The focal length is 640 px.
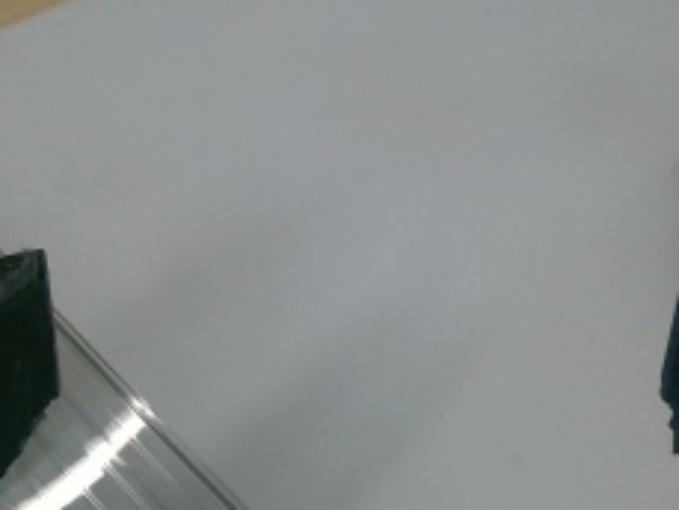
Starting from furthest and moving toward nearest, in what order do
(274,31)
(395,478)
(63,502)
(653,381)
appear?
(274,31)
(653,381)
(395,478)
(63,502)

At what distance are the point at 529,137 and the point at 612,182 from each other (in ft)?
0.156

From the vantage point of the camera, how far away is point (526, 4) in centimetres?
42.5

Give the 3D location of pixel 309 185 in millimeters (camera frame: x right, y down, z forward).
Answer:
(-14, -33, 303)

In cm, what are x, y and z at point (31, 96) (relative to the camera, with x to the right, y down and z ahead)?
(-15.4, -7.9, 30.8)

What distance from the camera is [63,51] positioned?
33.0 cm

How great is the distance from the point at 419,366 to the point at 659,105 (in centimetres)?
23.9

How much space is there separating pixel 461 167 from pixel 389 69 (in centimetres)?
7.8

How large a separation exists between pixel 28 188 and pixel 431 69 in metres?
0.226

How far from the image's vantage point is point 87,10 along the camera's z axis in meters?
0.353

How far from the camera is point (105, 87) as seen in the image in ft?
1.049

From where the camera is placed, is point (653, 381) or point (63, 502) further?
point (653, 381)

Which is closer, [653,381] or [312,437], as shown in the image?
[312,437]

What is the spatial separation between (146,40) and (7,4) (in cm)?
11.2

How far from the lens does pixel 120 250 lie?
0.871 feet

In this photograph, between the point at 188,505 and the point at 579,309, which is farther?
the point at 579,309

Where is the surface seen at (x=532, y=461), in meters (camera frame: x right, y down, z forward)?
(0.071, 0.076, 0.244)

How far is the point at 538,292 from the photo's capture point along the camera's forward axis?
0.289m

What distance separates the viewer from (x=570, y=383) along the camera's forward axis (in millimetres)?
265

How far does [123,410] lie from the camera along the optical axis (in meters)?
0.228

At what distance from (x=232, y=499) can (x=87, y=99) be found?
0.207 meters

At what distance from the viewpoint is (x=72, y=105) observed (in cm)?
30.9

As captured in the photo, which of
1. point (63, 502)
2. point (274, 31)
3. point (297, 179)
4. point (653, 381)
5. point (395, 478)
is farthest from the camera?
point (274, 31)
